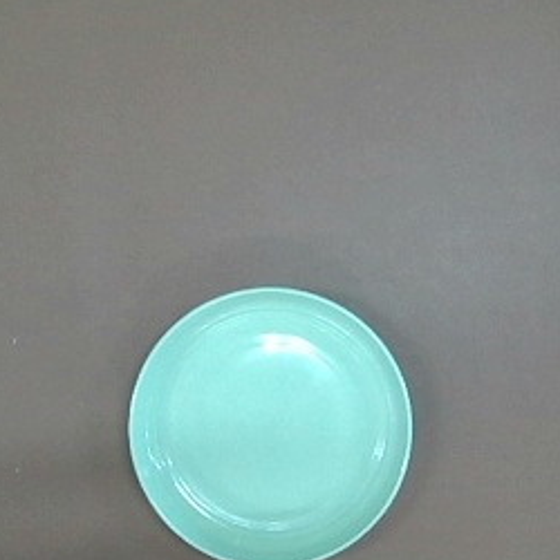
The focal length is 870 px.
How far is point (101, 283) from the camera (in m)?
0.624
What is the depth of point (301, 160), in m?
0.620
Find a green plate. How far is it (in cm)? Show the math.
Location: (272, 417)
Endpoints: (131, 428), (411, 428)
Apparent span = 411 - 131 = 280 px
Real span ~ 19.6 cm
Depth = focal length * real span / apparent span = 870 * 19.6 / 280 = 60.9 cm
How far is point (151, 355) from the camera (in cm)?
60.1
